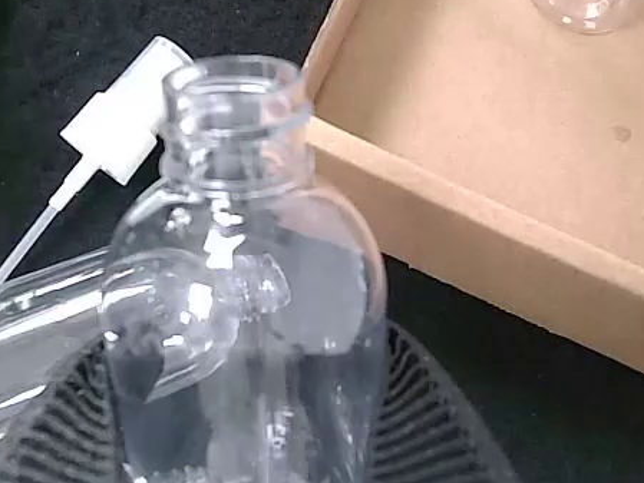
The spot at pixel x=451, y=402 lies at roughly 11 cm from the camera.
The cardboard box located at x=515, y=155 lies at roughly 22 cm from the camera.
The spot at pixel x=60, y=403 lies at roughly 10 cm from the camera.
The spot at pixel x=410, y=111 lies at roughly 21 cm from the camera.
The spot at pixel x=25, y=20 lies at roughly 20 cm from the camera.
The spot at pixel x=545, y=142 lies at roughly 22 cm from the camera.
